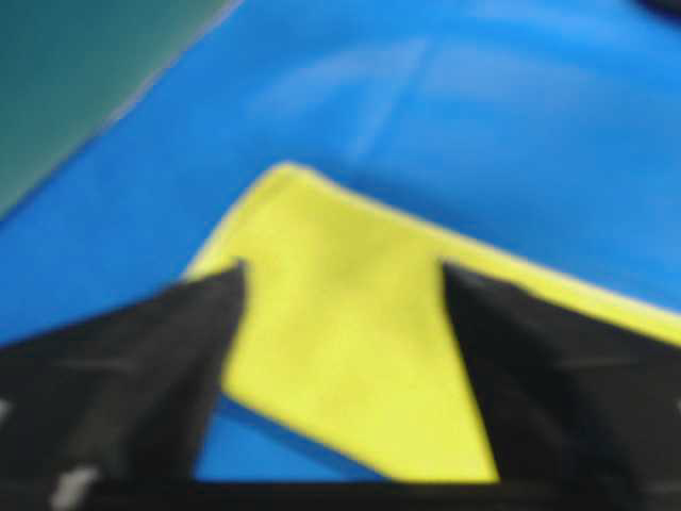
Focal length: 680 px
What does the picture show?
A blurry close-up of a yellow, cloth-like item on a shiny blue surface, with dark gripper fingers on either side.
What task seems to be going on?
The gripper seems to be reaching for or handling a flat yellow item that looks like cloth.
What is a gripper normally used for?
It is used for grasping and moving objects.
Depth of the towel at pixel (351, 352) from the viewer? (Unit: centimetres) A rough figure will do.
34 centimetres
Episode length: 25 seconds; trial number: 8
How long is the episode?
25 seconds
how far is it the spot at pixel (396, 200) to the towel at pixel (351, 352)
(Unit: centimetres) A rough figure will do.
11 centimetres
